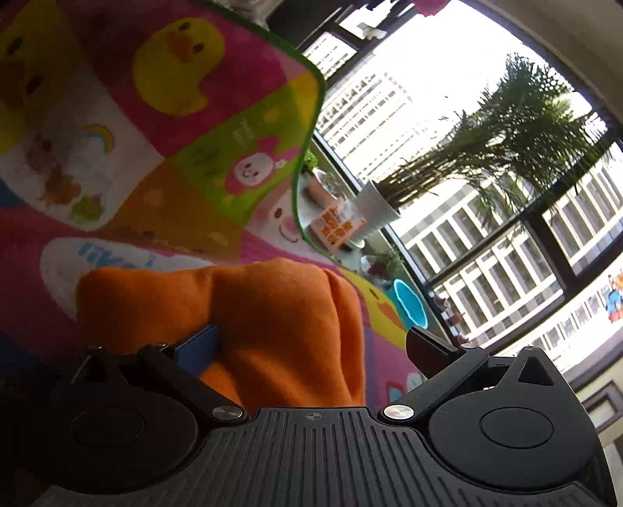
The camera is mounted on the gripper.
[INFO] pixel (x=118, y=89) depth from viewpoint: 0.24 meters
[INFO] pixel (x=322, y=133) depth from viewpoint: 2.61 meters
[INFO] pixel (x=201, y=75) depth from viewpoint: 0.28 meters
[INFO] pixel (x=391, y=44) depth from viewpoint: 2.10 meters
[INFO] pixel (x=354, y=165) depth from viewpoint: 2.47 meters
[INFO] pixel (x=507, y=60) depth from viewpoint: 1.41 meters
[INFO] measured distance pixel (x=391, y=44) to pixel (x=507, y=60): 1.12 meters
